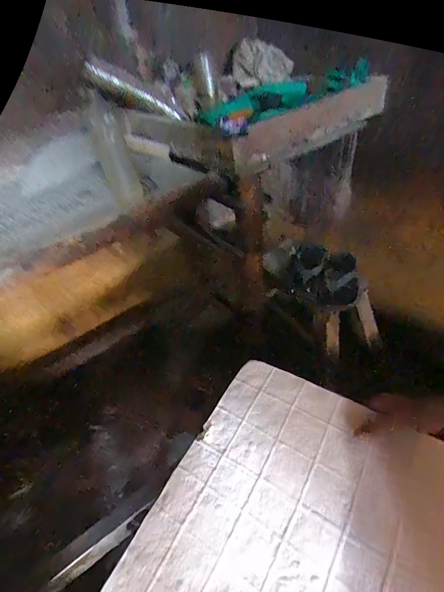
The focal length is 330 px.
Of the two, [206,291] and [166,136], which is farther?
[206,291]

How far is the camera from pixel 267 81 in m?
1.003

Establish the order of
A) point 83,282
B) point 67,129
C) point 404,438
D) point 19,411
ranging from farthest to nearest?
1. point 83,282
2. point 19,411
3. point 67,129
4. point 404,438

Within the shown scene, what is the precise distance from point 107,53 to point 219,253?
0.629 meters

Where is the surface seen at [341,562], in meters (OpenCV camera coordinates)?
(0.161, 0.360, 0.450)

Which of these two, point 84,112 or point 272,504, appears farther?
point 84,112

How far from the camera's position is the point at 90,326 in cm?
144.1

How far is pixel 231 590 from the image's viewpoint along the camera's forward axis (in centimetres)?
44.7

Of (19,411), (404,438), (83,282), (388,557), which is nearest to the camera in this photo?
(388,557)

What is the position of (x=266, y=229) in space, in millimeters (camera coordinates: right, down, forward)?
(143, -212, 1069)

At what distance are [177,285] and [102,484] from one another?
0.768 m

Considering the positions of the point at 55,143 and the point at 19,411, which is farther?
the point at 19,411

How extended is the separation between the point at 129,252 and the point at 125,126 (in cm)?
45.4

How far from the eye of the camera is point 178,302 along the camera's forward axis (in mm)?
1363

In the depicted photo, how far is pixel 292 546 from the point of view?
1.534 ft

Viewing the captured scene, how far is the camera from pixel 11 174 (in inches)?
38.74

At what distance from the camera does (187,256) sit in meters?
1.240

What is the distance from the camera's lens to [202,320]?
1352mm

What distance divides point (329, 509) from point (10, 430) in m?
1.054

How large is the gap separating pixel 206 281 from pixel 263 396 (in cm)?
71.4

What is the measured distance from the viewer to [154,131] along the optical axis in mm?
973

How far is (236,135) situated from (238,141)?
0.014 metres

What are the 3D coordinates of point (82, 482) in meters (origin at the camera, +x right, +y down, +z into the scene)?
(-0.481, 0.646, 1.152)
